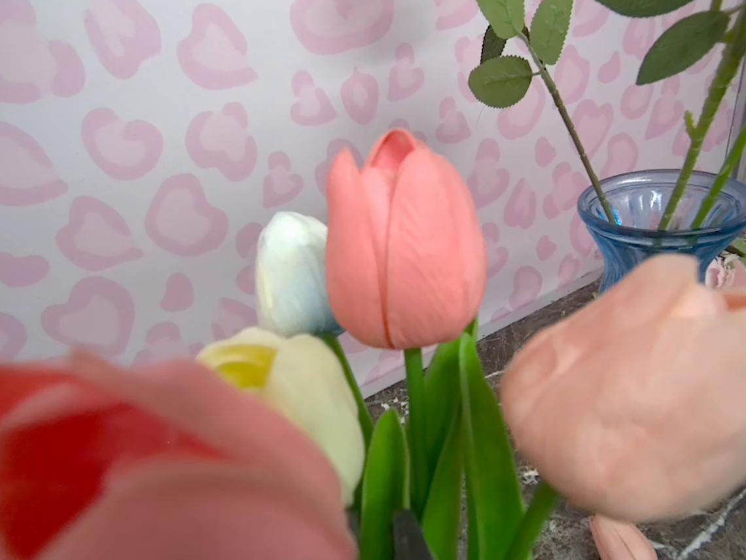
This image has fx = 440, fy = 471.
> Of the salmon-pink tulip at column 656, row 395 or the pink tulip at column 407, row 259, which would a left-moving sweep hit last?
the pink tulip
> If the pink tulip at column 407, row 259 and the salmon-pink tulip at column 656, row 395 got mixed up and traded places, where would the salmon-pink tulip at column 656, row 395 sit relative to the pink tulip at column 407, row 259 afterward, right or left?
left
